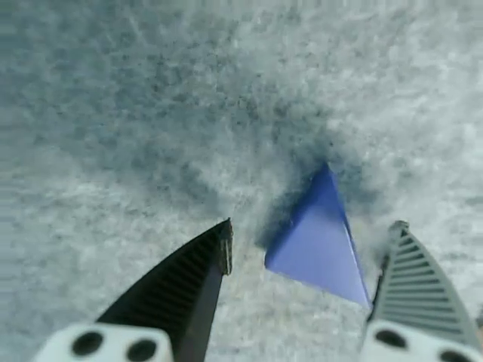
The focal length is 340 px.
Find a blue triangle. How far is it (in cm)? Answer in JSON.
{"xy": [317, 244], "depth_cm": 12.1}
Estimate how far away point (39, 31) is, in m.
0.098
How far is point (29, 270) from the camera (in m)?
0.147
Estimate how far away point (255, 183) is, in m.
0.121
